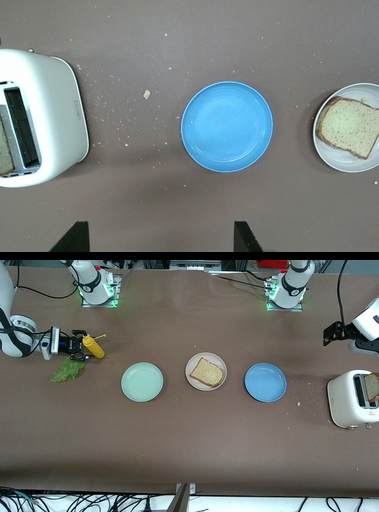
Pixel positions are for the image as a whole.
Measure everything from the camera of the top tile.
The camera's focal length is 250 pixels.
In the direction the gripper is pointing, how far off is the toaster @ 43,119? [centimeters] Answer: 22.8 cm
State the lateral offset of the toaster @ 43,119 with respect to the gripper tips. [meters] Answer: 0.202 m to the left
